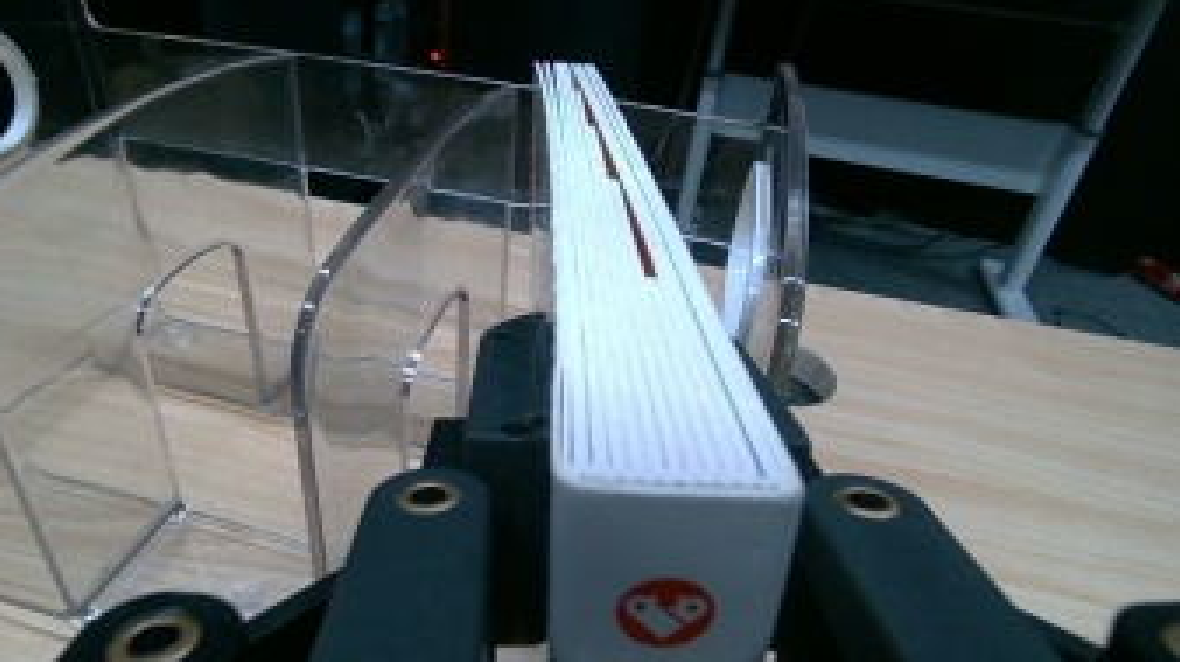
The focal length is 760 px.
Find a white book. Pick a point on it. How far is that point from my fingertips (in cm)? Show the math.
Where the fingertips would meet: at (601, 401), depth ≈ 11.2 cm
White book: at (642, 359), depth ≈ 7.9 cm
Forward = object depth − fingertip depth = 7.9 − 11.2 = -3.3 cm
Right of the fingertips ≈ 0.2 cm
Down from the fingertips ≈ -0.6 cm
Distance = √(forward² + right² + down²) = √((-3.3)² + 0.2² + (-0.6)²) = 3.4 cm
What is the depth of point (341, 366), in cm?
15.2
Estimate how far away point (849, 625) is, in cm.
6.3
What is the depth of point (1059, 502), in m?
0.281
